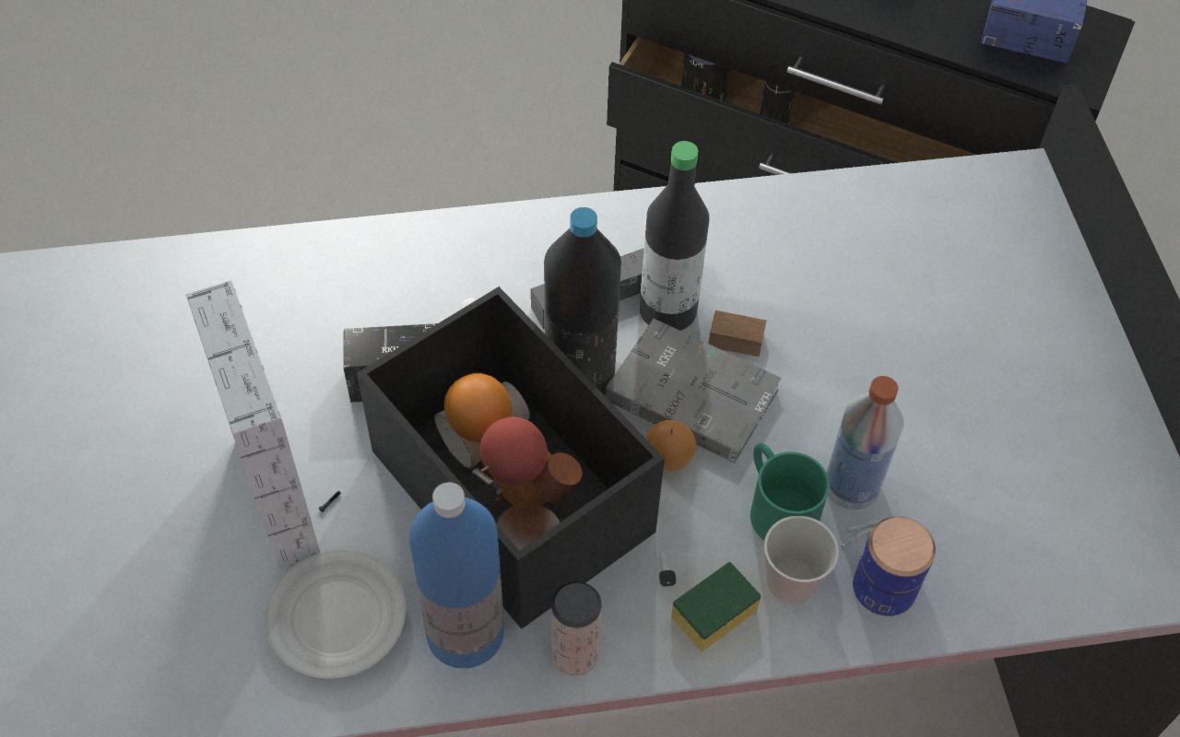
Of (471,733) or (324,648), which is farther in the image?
(471,733)

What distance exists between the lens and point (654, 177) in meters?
2.725

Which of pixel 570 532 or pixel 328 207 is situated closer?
pixel 570 532

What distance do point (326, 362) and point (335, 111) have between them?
59.26 inches

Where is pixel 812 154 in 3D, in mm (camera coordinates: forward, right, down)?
(2390, 365, -351)

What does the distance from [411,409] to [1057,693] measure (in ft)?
3.801

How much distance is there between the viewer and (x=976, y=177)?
205.5 centimetres

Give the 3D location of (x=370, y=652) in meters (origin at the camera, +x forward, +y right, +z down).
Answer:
(1.619, -0.244, 0.316)

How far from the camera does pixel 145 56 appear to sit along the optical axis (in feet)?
10.888

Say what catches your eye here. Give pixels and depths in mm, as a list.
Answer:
- block (737, 333): 1853 mm
- book (693, 389): 1808 mm

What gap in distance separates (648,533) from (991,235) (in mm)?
673

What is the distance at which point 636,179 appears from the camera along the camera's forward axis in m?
2.752

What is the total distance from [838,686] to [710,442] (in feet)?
2.919

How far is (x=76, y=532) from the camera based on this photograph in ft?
5.613

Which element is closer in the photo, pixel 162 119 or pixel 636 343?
pixel 636 343

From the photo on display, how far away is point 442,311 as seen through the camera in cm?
190.3

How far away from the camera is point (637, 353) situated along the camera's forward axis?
183.8 cm

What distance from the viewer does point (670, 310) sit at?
185.1 cm
